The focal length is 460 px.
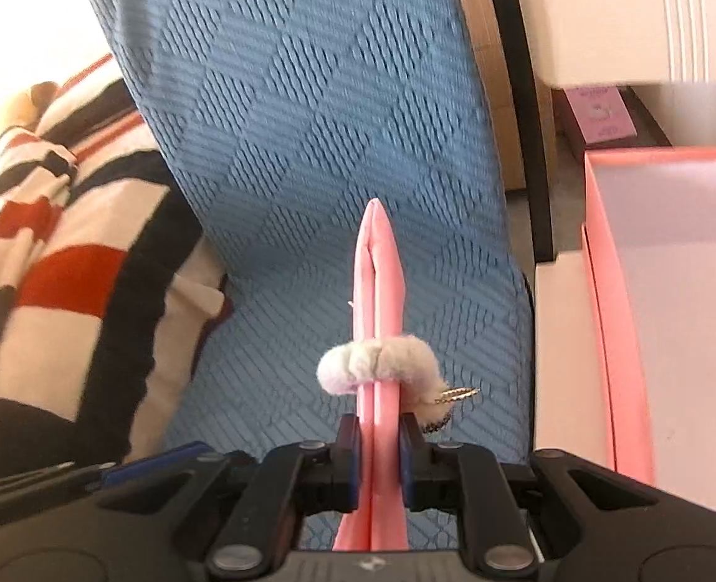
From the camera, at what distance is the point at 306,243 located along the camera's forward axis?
0.53 m

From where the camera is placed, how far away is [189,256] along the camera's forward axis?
54.1cm

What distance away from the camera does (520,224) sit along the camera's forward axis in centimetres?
45.5

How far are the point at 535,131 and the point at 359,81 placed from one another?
0.16 m

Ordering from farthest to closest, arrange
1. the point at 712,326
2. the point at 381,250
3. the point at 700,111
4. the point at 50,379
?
the point at 700,111 > the point at 50,379 > the point at 712,326 > the point at 381,250

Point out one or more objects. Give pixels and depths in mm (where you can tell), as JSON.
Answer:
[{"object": "small pink packet", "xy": [601, 109], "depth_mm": 971}, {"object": "open pink box", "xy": [617, 328]}, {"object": "white fluffy band", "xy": [377, 365]}, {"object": "flat pink card pouch", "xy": [381, 290], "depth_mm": 140}]

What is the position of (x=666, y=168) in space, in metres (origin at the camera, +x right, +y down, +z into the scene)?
(0.275, -0.116, 0.339)

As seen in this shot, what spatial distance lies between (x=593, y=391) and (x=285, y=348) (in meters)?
0.31

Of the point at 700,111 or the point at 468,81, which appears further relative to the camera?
the point at 700,111

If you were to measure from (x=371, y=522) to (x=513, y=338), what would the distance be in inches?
12.50

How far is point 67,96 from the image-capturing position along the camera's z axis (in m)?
1.03

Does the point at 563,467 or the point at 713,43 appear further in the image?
the point at 713,43

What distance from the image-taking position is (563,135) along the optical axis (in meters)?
1.09

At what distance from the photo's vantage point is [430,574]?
0.05m

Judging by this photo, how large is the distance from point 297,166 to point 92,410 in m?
0.32

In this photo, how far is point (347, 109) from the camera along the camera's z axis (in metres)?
0.40

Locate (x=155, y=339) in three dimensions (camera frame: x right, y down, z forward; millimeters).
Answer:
(-230, 52, 487)

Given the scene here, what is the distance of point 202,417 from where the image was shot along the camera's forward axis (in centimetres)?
46.3
